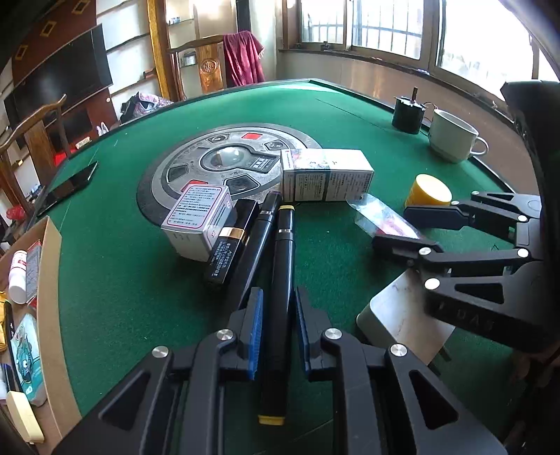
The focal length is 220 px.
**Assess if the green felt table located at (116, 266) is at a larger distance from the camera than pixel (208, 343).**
yes

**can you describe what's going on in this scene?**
black gripper arms reach over a green table with small white boxes, dark stick-like items and a round grey disc on it. there's a cardboard box of odds and ends on the left, with wooden chairs and bright windows in the background.

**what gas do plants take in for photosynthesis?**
carbon dioxide

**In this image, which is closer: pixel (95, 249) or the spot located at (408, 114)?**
pixel (95, 249)

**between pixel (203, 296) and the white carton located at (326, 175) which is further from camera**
the white carton located at (326, 175)

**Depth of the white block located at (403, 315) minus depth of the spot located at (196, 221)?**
-1.3 inches

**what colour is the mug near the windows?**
the mug is white.

